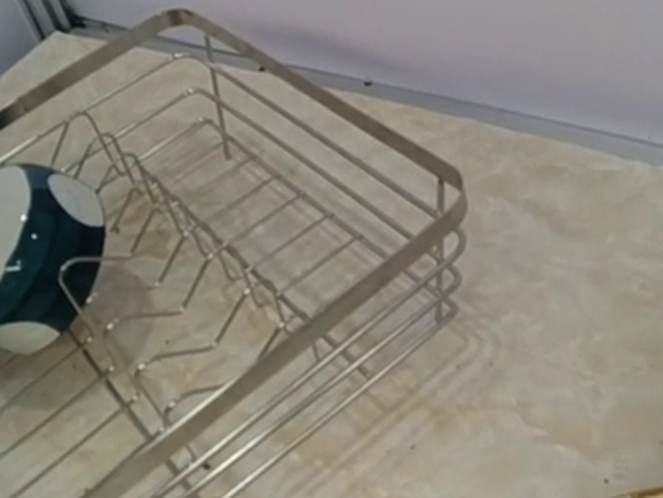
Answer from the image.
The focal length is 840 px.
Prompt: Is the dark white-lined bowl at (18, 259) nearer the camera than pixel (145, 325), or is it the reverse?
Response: It's the dark white-lined bowl at (18, 259).

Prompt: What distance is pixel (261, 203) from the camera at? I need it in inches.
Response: 23.2 in or so.

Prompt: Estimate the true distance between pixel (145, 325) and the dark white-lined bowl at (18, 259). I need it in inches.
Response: Approximately 4.3 in.

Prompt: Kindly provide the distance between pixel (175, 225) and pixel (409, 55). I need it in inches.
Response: Approximately 8.7 in.

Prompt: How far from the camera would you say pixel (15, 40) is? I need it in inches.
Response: The depth is 34.9 in.

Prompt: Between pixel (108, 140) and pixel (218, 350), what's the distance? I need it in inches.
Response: Around 10.3 in.

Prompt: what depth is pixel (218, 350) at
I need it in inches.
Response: Approximately 20.0 in.

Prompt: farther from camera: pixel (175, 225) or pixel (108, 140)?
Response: Pixel (108, 140) is the farther one.

